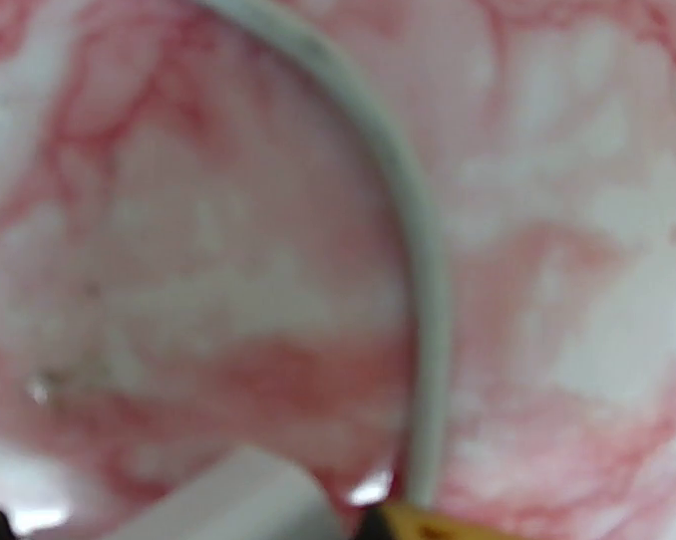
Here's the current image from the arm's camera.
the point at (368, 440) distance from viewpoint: 12.5 cm
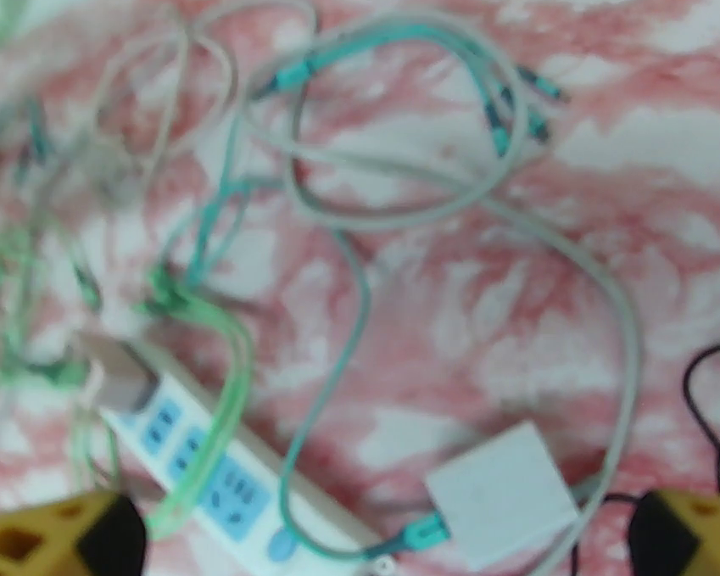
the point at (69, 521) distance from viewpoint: 7.7 cm
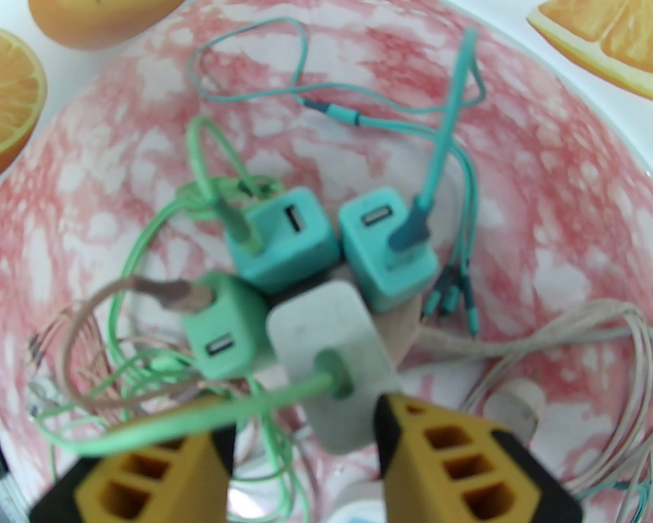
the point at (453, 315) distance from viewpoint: 17.6 cm
